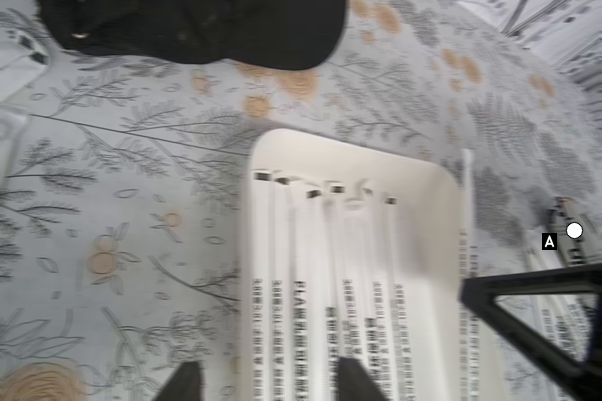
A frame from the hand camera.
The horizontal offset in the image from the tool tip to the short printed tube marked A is 346 millimeters right.
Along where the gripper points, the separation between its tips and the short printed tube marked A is 221 millimeters.
